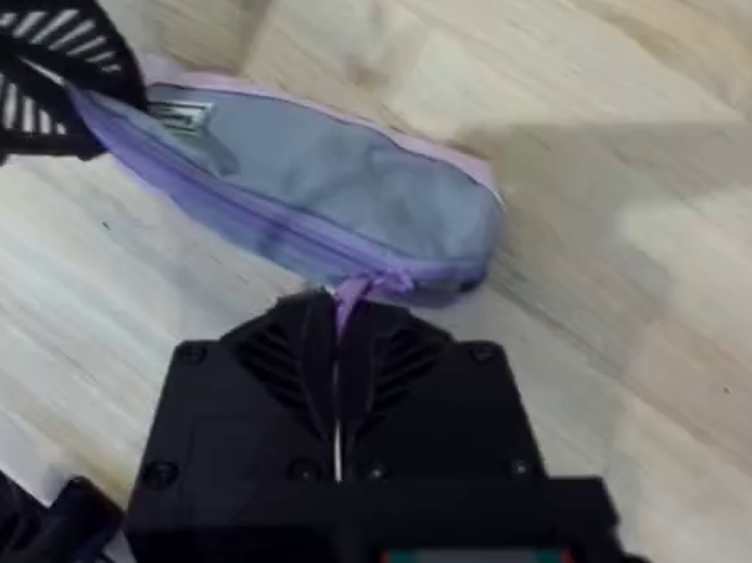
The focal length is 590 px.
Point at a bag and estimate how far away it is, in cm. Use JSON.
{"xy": [364, 205], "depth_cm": 24.9}
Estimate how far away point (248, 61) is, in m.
0.323
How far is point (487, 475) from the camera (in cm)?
11.4
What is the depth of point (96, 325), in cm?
37.8
